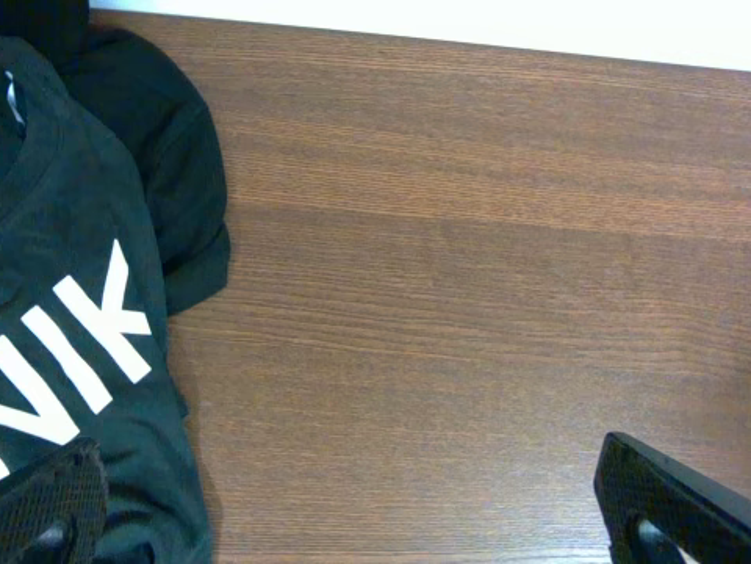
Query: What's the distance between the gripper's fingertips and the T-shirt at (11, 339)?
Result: Distance is 33.2 centimetres.
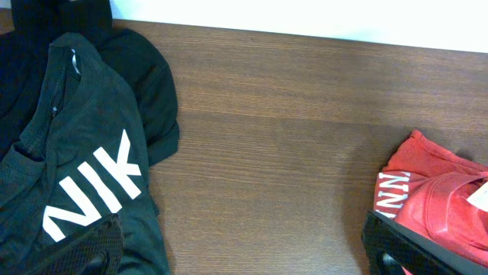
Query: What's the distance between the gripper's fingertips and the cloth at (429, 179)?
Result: Distance is 36.8 centimetres.
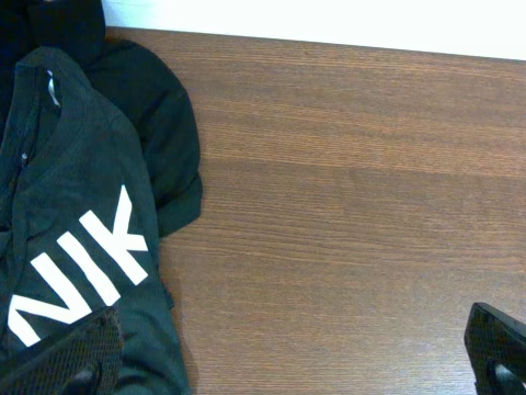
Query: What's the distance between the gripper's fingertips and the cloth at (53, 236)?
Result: Distance is 33.8 centimetres.
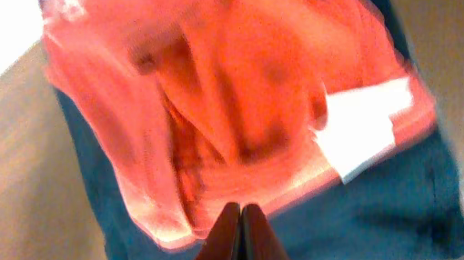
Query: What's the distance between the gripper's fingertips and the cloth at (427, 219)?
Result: Distance is 15.5 centimetres.
